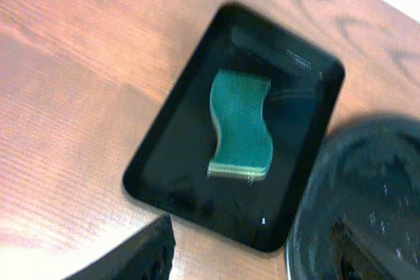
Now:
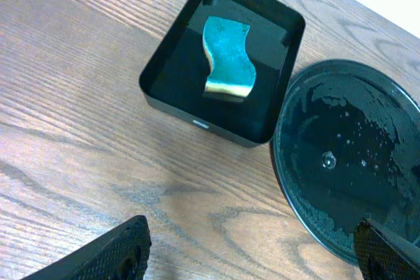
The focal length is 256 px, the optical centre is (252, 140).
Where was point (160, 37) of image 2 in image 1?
[158, 98]
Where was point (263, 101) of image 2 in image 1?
[281, 178]
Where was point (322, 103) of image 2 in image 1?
[356, 176]
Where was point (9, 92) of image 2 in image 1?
out of view
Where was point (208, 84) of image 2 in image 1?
[212, 167]
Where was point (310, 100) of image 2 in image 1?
[341, 172]
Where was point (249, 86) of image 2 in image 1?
[263, 167]
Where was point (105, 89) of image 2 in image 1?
[88, 175]
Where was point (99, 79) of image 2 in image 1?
[82, 162]
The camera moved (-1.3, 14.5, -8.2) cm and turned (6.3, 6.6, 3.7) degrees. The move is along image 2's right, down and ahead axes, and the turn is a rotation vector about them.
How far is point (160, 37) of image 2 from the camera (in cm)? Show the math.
Same point in image 1: (158, 98)
Lens distortion: small
Without the rotation = (158, 98) rotated by (-6.3, -6.6, -3.7) degrees = (122, 132)
Disparity in y = 132 - 37 = 95 px
Pixels from centre = 132 - 140 = -8 px
Depth = (focal length * move down - pixels from centre * move ahead) / disparity = (256 * 14.5 - (-8) * (-8.2)) / 95 = (3712 - 65.6) / 95 = 3646.4 / 95 = 38.4 cm
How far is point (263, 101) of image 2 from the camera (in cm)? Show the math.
Same point in image 1: (281, 178)
Lens distortion: small
Without the rotation = (281, 178) rotated by (-6.3, -6.6, -3.7) degrees = (255, 206)
Disparity in y = 206 - 101 = 105 px
Pixels from centre = 206 - 140 = 66 px
Depth = (focal length * move down - pixels from centre * move ahead) / disparity = (256 * 14.5 - 66 * (-8.2)) / 105 = (3712 - (-541.2)) / 105 = 4253.2 / 105 = 40.5 cm
